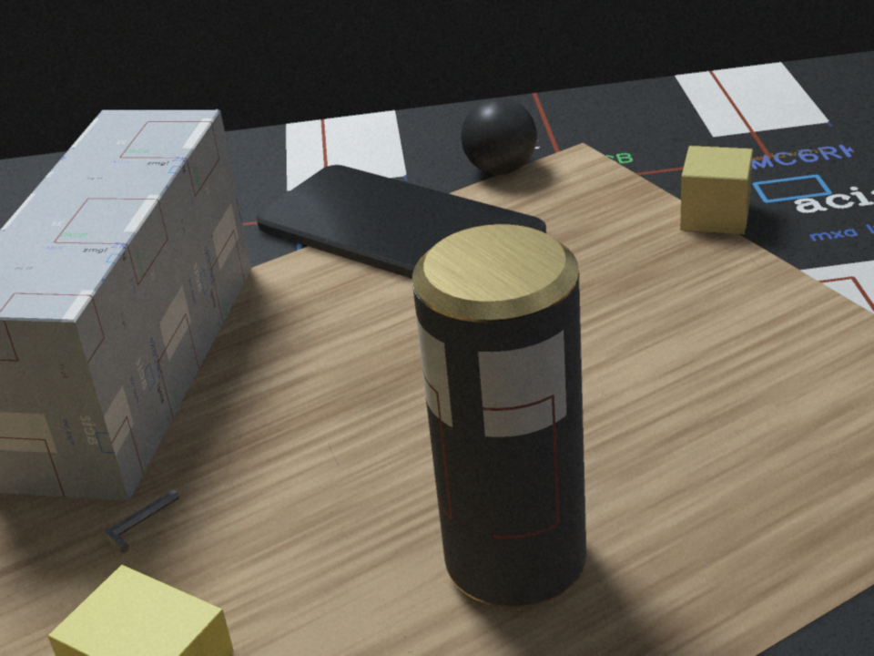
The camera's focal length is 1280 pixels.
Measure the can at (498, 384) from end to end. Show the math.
Real span ≈ 13.8 cm
Edges: (494, 225), (504, 606)
Span in the image = √((504 − 494)² + (606 − 225)²) = 381 px
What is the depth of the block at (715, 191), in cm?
67.9
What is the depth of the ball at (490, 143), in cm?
70.7
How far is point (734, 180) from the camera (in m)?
0.640
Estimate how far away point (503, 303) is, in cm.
38.8
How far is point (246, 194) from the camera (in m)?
0.739
